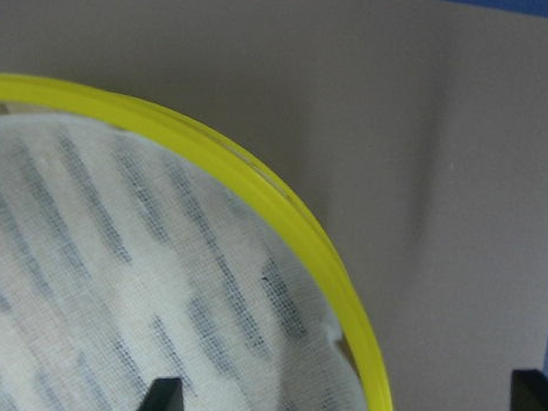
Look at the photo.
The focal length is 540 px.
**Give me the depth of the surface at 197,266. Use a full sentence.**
Along the camera's viewing axis, the surface at 197,266 is 0.183 meters out.

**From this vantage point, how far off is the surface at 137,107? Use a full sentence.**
From the lens, the surface at 137,107 is about 0.140 meters away.

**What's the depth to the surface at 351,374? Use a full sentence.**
The distance from the camera to the surface at 351,374 comes out to 0.180 meters.

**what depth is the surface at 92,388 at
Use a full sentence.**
From where the picture was taken, the surface at 92,388 is about 0.191 meters away.

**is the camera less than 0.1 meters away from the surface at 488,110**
no

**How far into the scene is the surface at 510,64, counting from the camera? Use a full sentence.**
The estimated depth of the surface at 510,64 from the camera is 0.194 meters.

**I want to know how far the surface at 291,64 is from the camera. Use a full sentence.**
The depth of the surface at 291,64 is 0.195 meters.

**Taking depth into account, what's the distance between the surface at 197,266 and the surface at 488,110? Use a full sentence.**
The direct distance between the surface at 197,266 and the surface at 488,110 works out to 0.121 meters.

